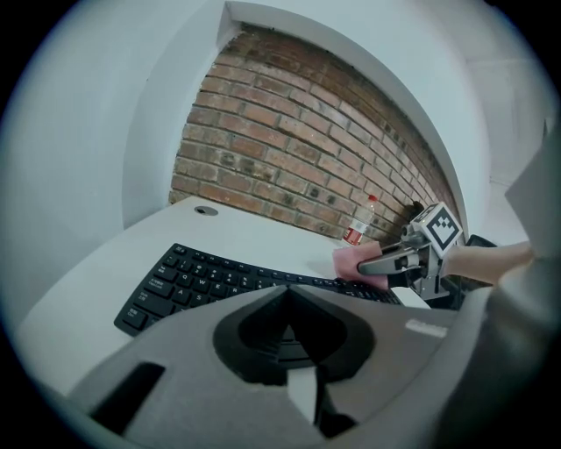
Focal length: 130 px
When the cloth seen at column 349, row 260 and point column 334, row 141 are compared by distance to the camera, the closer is the cloth seen at column 349, row 260.
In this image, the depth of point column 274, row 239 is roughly 34.9 centimetres.
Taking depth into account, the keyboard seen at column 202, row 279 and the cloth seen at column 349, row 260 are 24.0 centimetres apart.
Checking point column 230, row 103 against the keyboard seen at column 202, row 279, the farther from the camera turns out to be point column 230, row 103.
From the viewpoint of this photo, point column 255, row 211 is 47.0 centimetres away.
